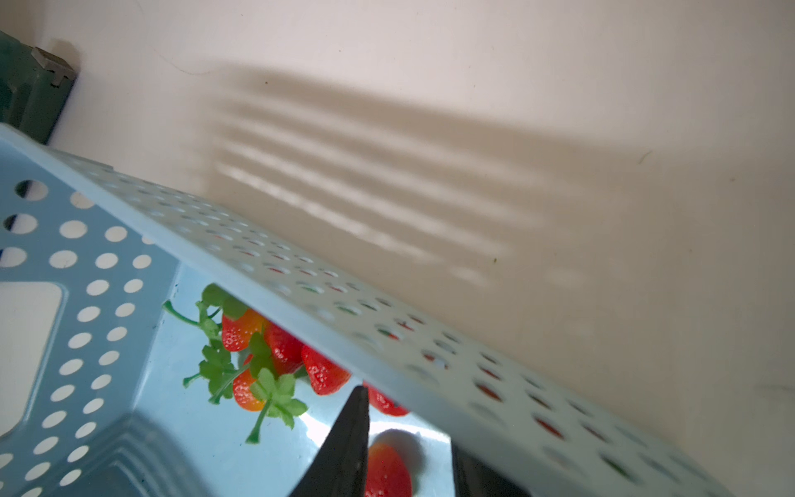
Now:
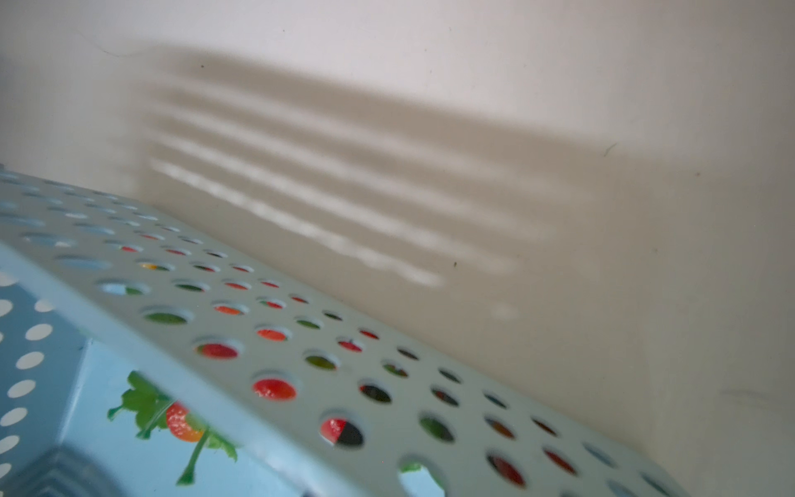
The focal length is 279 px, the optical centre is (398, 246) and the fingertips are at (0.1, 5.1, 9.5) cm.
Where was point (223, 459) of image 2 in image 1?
[280, 427]
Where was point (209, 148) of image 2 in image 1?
[269, 154]
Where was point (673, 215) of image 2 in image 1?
[707, 219]
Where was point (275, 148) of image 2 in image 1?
[328, 154]
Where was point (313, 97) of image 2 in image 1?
[365, 109]
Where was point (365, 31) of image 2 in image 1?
[413, 49]
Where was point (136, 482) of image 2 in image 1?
[197, 447]
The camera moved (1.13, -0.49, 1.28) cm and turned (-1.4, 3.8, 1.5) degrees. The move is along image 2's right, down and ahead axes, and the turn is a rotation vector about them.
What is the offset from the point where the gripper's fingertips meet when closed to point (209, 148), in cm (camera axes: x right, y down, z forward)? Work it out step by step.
Same point in image 1: (269, 154)
Lens distortion: small
With the camera's turn undone = (269, 154) rotated by (1.4, -3.8, -1.5) degrees = (242, 147)
Parallax in x = 242 - 209 = 33 px
Pixels from centre = 242 - 398 = -156 px
Depth = (focal length * move right - pixels from centre * move ahead) / parallax = (279 * 1.13 - (-156) * 1.28) / 33 = (315.27 - (-199.68)) / 33 = 514.95 / 33 = 15.6 cm
Right of the camera: about -10.6 cm
Down from the camera: about -5.1 cm
From the fingertips = (right, down, depth) - fingertips = (-10.6, -5.1, 15.6) - (0.1, 5.1, 9.5) = (-10.7, -10.2, 6.1) cm
Would the fingertips close on that exact spot? no
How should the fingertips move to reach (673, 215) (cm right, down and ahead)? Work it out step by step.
Same point in image 1: (707, 219)
Lens distortion: small
With the camera's turn undone = (707, 219) rotated by (1.4, -3.8, -1.5) degrees = (669, 207)
Parallax in y = 207 - 215 = -8 px, too small to triangulate
Depth by eye: about 9.8 cm
Right of the camera = (x - centre x) * depth / focal length = (673 - 398) * 9.8 / 279 = 9.7 cm
Down from the camera = (y - centre y) * depth / focal length = (215 - 246) * 9.8 / 279 = -1.1 cm
From the fingertips = (right, down, depth) - fingertips = (9.7, -1.1, 9.8) - (0.1, 5.1, 9.5) = (9.6, -6.2, 0.3) cm
Would the fingertips close on that exact spot? no
